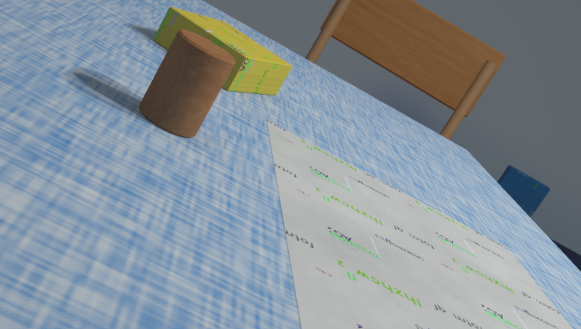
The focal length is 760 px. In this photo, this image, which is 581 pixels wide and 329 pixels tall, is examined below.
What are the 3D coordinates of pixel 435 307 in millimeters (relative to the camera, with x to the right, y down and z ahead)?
(70, 69, 364)

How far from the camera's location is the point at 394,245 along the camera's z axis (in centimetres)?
42.2

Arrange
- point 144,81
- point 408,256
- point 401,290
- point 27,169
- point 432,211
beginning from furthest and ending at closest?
1. point 432,211
2. point 144,81
3. point 408,256
4. point 401,290
5. point 27,169

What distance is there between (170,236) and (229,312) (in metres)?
0.043

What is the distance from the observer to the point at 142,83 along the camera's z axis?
44.4cm

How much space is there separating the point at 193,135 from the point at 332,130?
0.243 metres

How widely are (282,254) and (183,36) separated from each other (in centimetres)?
12.7

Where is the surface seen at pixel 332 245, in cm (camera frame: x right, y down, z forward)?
(2.0, 3.9, 36.5)

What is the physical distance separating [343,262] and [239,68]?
0.752 ft

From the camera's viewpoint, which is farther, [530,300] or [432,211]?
[432,211]

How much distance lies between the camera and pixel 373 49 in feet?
6.071

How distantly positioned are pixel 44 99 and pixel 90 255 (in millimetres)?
124

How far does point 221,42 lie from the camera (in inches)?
21.47

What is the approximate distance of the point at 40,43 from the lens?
0.408 m

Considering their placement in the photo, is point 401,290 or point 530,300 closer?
point 401,290

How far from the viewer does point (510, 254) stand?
56.3 centimetres

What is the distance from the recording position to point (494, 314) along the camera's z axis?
1.327 ft

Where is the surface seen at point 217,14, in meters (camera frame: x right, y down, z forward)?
(-0.086, -0.177, 0.891)

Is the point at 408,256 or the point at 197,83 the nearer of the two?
the point at 197,83

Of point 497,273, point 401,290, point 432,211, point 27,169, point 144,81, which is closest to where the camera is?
point 27,169

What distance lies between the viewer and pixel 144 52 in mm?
518

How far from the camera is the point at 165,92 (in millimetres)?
381

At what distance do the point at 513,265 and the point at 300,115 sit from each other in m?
0.202
